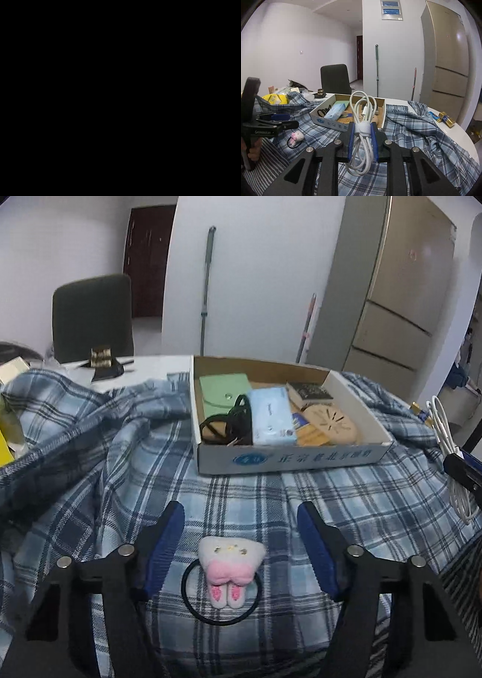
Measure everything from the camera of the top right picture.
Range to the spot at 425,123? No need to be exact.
22 cm
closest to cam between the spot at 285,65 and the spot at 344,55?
the spot at 285,65
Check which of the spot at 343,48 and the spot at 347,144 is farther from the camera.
the spot at 343,48
